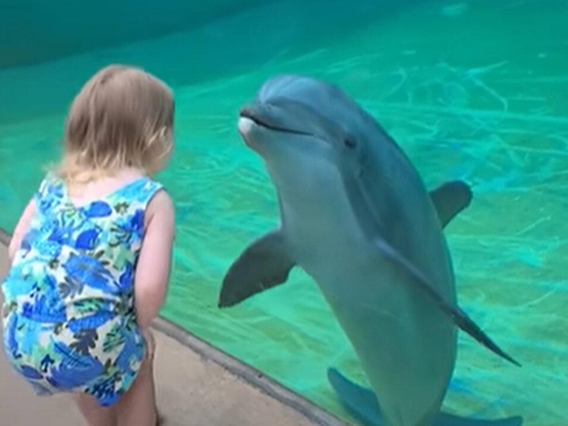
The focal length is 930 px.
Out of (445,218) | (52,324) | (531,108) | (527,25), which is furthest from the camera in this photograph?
(527,25)

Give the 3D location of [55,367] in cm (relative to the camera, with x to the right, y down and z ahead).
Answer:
(-58, 39, 236)

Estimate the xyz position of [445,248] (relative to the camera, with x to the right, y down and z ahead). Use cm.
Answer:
(49, 11, 280)

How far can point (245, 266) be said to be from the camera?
116 inches

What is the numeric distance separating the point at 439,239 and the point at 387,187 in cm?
27

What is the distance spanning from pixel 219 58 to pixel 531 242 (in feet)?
14.7

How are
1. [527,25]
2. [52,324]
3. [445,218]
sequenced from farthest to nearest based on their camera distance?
[527,25] → [445,218] → [52,324]

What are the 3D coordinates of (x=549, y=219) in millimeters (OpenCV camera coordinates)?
(1307, 34, 4573)

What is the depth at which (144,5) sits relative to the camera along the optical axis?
29.1 feet

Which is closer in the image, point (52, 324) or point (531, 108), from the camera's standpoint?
point (52, 324)

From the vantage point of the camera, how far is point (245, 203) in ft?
14.8

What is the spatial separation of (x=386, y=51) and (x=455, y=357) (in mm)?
4434

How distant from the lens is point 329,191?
8.38ft

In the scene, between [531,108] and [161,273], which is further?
[531,108]

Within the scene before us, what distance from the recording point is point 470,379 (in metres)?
3.26

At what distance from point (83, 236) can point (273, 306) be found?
1.47m

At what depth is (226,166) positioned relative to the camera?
208 inches

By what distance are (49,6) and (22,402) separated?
5.58 meters

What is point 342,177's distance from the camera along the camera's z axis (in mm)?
2548

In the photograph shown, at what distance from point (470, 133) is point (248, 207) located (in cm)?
173

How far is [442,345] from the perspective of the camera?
2.92 m

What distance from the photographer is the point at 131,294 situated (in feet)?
7.87
